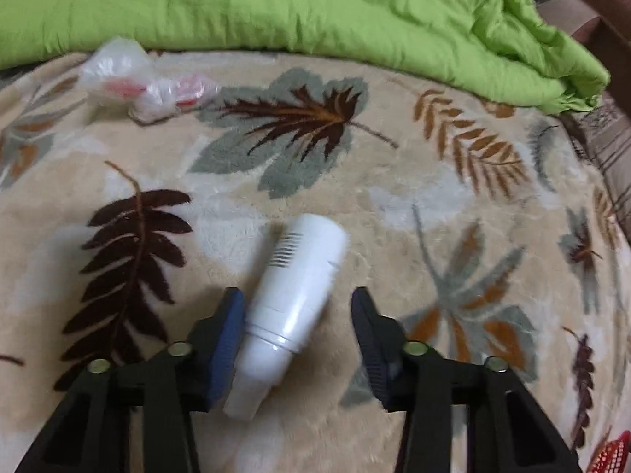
**Question:** depth of the white plastic bottle
Write "NOT_FOUND" for anything that's not in the picture.
**Answer:** 99 millimetres

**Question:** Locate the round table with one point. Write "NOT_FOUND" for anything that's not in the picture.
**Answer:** NOT_FOUND

